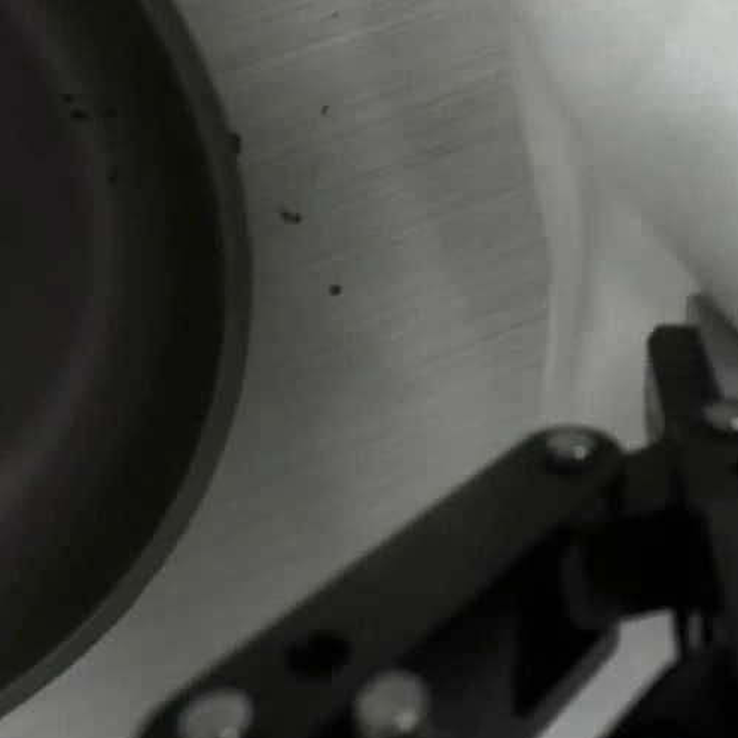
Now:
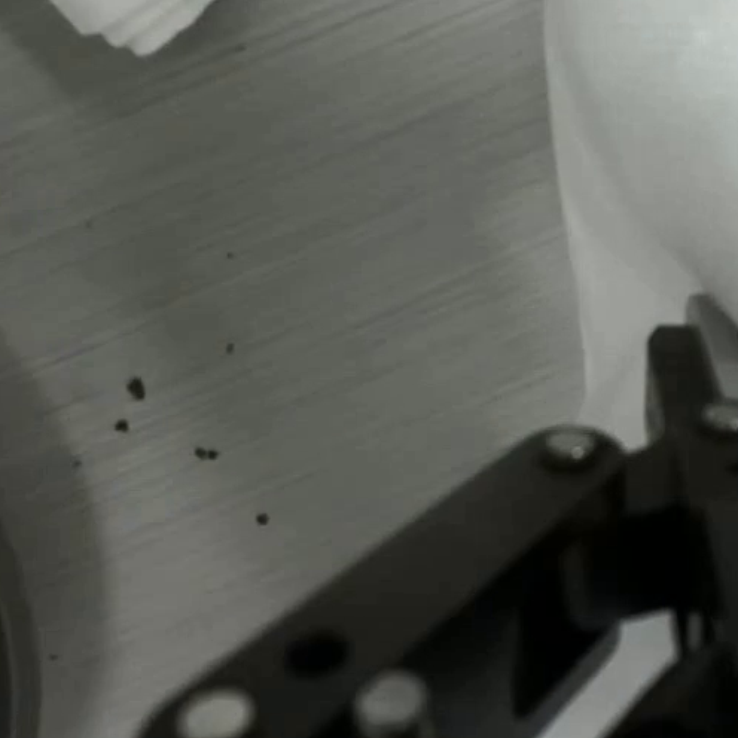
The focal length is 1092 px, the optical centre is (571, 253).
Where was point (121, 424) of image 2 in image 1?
hidden
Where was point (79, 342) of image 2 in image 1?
hidden
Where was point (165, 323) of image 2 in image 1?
[270, 79]
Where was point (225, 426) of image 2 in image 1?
[313, 192]
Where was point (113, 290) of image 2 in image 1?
[225, 41]
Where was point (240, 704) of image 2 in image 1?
on the gripper
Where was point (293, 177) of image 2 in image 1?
out of view
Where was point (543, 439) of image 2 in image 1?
on the gripper
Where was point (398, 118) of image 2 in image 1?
out of view
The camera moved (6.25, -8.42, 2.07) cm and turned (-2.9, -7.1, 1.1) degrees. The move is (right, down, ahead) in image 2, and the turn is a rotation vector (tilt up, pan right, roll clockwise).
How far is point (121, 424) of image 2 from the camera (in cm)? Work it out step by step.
Match in image 1: hidden, so can't triangulate
Estimated depth ≈ 30.9 cm
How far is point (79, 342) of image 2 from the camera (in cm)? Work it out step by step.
Match in image 1: hidden, so can't triangulate
Estimated depth ≈ 29.8 cm
